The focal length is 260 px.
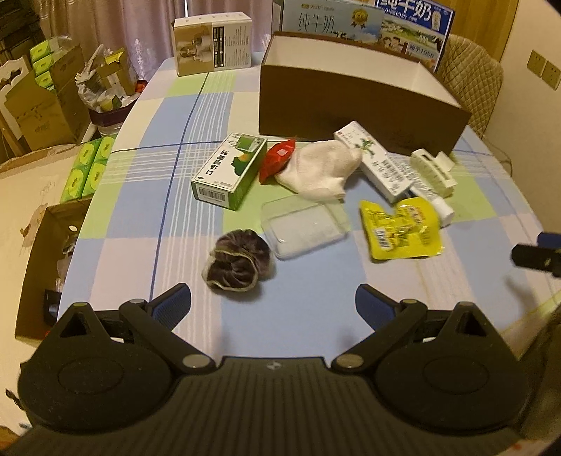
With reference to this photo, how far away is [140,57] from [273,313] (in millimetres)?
1675

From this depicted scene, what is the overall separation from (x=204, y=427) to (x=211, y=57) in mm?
653

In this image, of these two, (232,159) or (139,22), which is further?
(139,22)

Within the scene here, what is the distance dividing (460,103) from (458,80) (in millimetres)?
554

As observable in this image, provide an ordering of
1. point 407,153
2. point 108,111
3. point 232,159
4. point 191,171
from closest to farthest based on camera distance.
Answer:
point 232,159
point 191,171
point 407,153
point 108,111

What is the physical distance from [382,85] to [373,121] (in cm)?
6.3

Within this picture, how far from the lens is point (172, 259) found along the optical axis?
0.848 ft

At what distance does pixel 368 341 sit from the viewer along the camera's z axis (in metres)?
0.07

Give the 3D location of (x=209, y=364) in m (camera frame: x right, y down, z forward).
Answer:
(-0.017, 0.036, 0.059)

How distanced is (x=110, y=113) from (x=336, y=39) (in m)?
0.91

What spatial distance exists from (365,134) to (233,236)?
0.773ft

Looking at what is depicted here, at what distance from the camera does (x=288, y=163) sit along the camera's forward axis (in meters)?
0.33

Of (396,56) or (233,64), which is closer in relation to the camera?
(396,56)

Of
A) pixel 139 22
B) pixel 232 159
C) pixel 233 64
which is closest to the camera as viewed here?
pixel 232 159

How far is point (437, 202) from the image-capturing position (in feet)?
0.98

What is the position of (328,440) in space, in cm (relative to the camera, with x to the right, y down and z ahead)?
(1.0, 4.1, 3.6)

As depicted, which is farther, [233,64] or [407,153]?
[233,64]

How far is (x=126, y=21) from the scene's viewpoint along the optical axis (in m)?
0.99

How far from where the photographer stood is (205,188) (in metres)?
0.29

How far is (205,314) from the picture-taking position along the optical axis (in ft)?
0.74

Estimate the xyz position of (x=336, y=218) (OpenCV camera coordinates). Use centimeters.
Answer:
(7.3, -0.5, 30.0)

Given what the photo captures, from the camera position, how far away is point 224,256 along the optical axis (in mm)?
224

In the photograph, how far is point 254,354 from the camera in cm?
20.7
